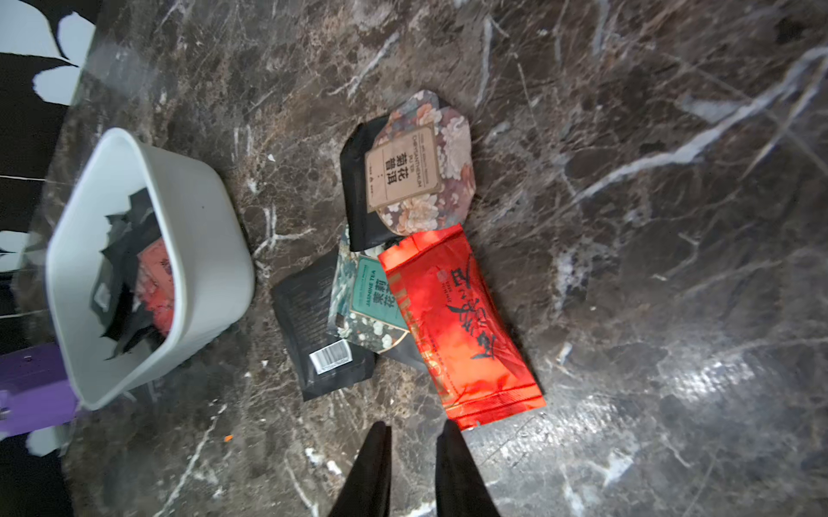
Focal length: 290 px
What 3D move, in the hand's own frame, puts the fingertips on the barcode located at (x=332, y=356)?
left 5.9cm, then down 6.6cm, then forward 10.3cm
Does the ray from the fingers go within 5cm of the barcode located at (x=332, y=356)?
no
